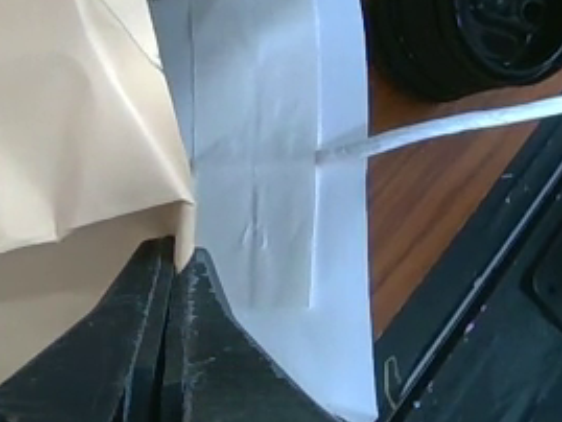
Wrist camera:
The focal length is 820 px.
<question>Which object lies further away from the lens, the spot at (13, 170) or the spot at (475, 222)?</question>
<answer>The spot at (475, 222).</answer>
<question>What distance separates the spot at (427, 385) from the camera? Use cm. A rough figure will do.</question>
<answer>Approximately 46 centimetres.</answer>
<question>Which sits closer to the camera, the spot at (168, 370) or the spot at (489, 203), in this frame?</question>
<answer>The spot at (168, 370).</answer>
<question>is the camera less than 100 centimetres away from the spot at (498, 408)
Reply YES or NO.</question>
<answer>YES.</answer>
